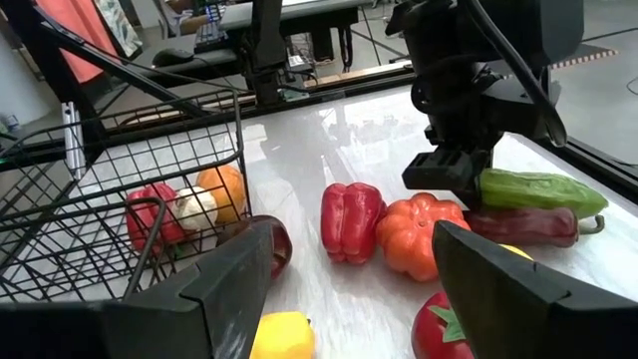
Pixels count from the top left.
[request] Is the cucumber left of the robot's gripper in this frame? Return a boolean.
[reply] false
[request] In this image, would the cucumber be right or left of the red pepper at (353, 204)?
[reply] right
